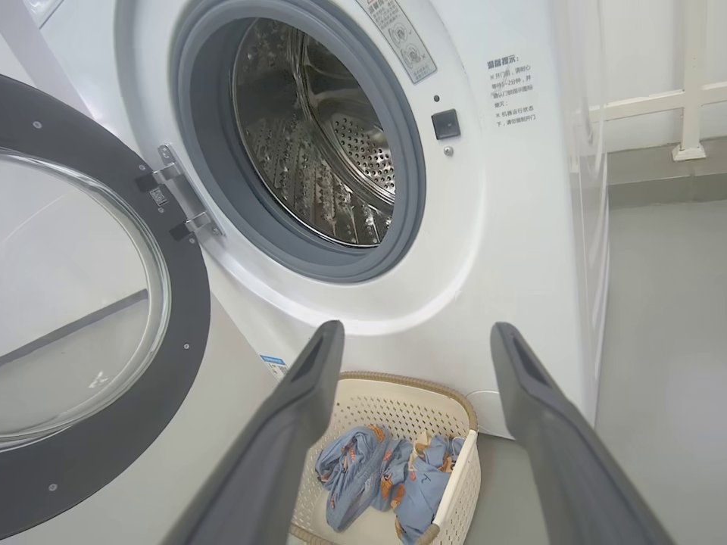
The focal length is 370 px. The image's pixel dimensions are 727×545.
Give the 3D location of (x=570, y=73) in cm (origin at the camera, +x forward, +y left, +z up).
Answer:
(27.2, -15.4, 14.9)

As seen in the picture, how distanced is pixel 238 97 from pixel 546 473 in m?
0.603

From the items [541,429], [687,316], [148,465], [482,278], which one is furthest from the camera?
[148,465]

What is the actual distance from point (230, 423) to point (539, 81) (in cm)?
85.5

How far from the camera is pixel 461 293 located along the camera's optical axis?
0.405 meters

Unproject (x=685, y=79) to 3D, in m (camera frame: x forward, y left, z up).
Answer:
(0.869, -0.808, 0.493)

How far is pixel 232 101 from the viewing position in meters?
0.551

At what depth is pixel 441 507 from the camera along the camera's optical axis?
35.9 centimetres

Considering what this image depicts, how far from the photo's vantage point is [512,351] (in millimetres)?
89

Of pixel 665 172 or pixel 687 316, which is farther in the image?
pixel 665 172

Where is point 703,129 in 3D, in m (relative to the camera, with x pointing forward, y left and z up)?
(0.964, -0.957, 0.410)

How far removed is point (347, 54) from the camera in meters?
0.342

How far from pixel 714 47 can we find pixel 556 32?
1024 millimetres

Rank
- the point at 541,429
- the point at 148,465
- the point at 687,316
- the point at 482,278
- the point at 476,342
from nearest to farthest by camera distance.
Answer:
the point at 541,429
the point at 482,278
the point at 476,342
the point at 687,316
the point at 148,465

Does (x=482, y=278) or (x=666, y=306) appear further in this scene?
(x=666, y=306)

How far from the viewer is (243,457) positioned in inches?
2.66

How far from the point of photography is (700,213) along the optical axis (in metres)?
0.832

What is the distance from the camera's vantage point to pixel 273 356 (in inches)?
29.18

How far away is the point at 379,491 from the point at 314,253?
0.375 m

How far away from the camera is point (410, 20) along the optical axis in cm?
30.4

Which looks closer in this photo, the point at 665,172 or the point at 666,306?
the point at 666,306

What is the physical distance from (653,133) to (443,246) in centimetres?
102.8

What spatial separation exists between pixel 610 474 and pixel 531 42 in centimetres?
28.2
